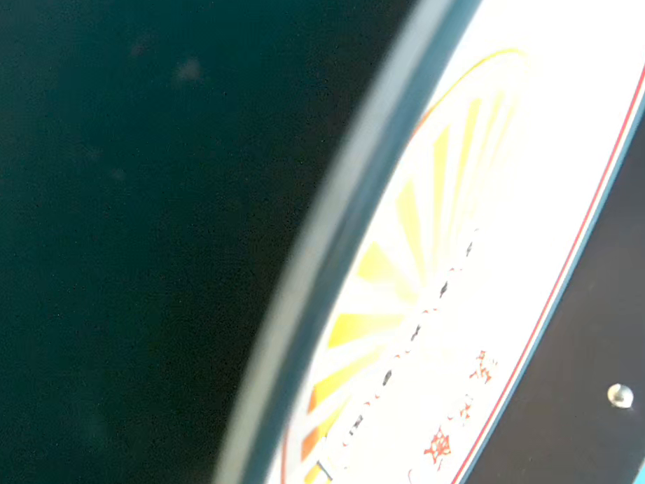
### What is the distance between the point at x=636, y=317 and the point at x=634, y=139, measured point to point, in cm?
The distance is about 6.7 centimeters.

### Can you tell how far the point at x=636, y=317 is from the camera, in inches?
The depth is 7.7 inches.

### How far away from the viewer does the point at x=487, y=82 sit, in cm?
Maybe 9.6 centimeters.

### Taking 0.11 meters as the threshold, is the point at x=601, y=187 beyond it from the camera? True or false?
true

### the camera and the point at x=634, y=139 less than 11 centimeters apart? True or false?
false

